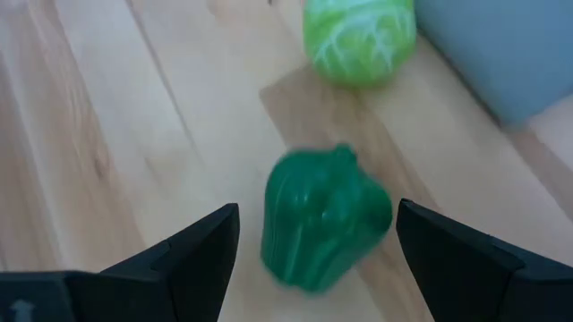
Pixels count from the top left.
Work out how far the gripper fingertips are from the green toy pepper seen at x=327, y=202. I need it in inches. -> 0.5 inches
